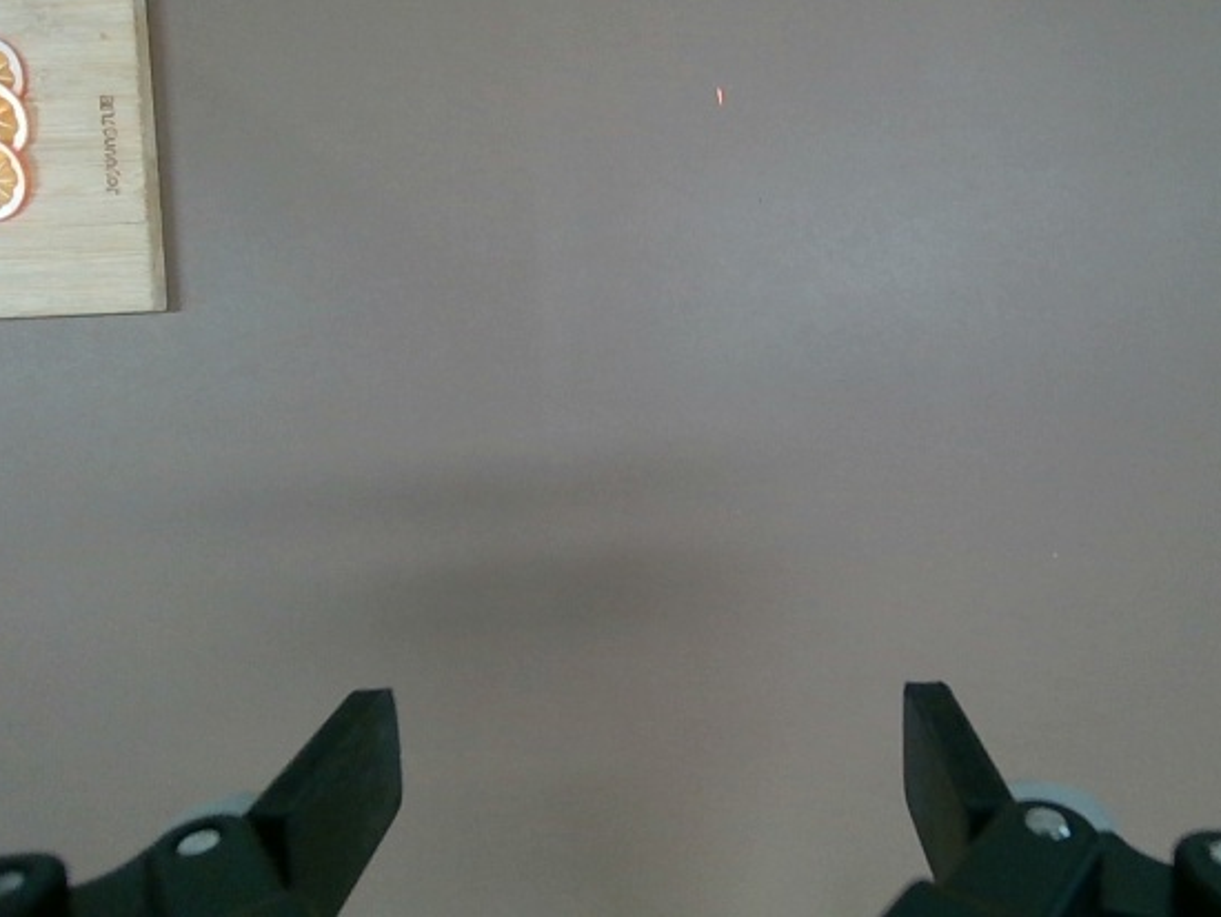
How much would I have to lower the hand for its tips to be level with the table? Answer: 46.6 cm
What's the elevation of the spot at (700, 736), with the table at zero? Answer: 0.0 cm
